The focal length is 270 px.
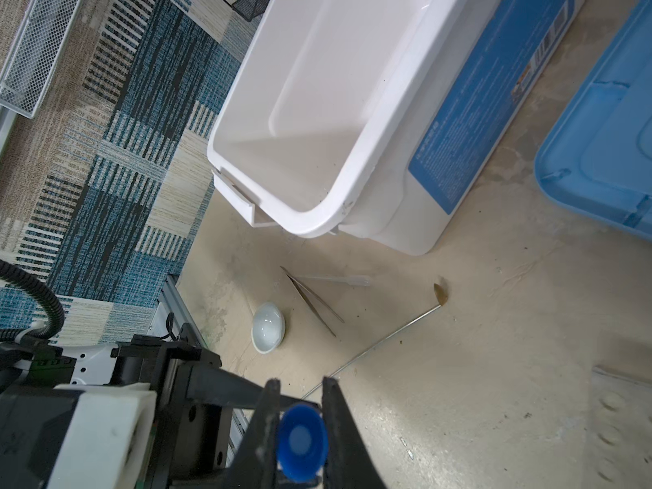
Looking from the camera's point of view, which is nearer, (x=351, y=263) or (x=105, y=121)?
(x=351, y=263)

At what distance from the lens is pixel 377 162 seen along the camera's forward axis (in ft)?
0.489

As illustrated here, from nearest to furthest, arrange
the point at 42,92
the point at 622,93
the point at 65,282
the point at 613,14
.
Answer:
the point at 622,93
the point at 613,14
the point at 42,92
the point at 65,282

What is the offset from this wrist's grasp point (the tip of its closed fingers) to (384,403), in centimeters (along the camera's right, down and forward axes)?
(6.6, 9.7, 18.6)

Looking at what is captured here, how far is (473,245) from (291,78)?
26.0 cm

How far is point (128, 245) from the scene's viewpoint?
659mm

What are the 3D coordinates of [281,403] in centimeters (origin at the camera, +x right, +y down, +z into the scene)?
(-1.7, 5.5, 10.2)

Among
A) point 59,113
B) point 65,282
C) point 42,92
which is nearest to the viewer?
point 42,92

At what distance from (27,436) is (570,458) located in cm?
28.9

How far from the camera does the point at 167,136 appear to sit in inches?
25.28

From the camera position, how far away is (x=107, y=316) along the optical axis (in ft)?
2.219

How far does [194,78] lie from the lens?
64.2 cm

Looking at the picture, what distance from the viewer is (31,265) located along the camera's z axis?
1.794 ft

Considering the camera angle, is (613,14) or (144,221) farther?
(144,221)

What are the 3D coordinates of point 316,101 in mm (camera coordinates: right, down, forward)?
(-13, -170, 348)

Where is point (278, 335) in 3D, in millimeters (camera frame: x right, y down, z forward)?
(-68, 118, 380)

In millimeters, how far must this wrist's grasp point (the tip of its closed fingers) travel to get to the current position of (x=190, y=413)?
104

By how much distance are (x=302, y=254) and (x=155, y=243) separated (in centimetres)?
51.2

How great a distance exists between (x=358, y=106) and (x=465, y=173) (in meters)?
0.196

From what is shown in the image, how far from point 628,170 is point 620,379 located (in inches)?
5.18

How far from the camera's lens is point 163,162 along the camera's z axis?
2.146ft

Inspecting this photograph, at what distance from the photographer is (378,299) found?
313 mm

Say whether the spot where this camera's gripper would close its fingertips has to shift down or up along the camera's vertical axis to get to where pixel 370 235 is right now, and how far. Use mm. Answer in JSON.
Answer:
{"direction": "up", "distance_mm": 56}

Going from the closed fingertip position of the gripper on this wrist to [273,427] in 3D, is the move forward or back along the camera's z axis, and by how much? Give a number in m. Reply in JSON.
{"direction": "back", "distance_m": 0.023}

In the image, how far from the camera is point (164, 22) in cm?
57.3

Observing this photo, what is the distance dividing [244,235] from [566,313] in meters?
0.463
